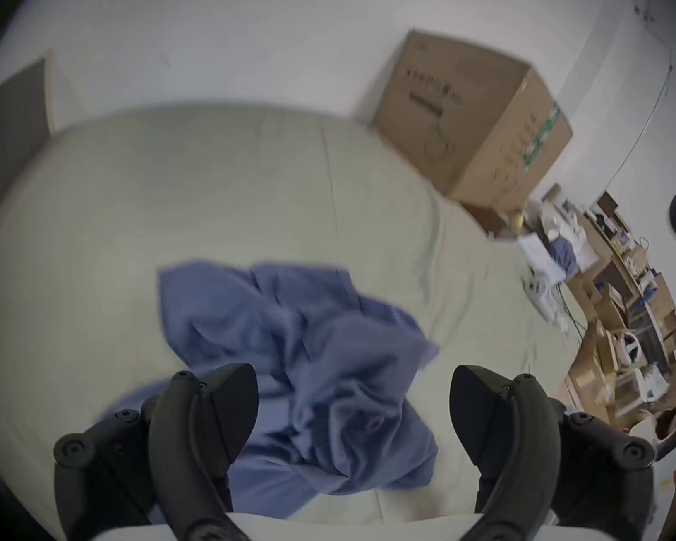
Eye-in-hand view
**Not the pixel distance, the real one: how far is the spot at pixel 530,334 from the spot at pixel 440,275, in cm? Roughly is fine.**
approx. 28 cm

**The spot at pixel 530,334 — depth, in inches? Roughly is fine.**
approx. 16 in

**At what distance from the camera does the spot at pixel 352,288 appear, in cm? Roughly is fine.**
approx. 31 cm

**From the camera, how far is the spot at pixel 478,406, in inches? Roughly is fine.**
approx. 3 in

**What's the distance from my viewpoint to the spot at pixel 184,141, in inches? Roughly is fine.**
approx. 16 in

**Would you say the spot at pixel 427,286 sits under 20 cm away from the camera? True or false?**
false

